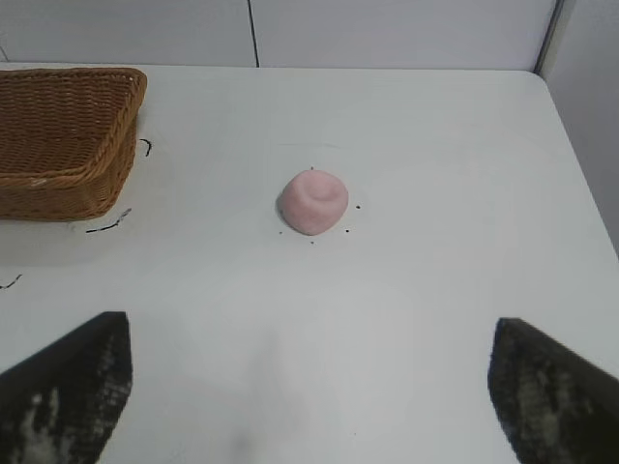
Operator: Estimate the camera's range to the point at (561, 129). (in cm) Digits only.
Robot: 60.1
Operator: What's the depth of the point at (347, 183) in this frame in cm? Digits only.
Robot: 53.7
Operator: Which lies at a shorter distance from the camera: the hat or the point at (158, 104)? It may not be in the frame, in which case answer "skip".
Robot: skip
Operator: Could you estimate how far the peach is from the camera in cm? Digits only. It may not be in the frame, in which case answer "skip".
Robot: 46.9
